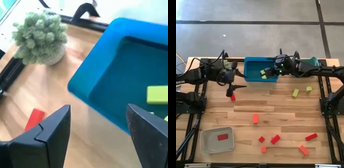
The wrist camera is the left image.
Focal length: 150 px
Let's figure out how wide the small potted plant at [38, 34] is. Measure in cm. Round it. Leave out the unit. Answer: 13
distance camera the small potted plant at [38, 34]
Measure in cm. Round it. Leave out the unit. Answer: 33
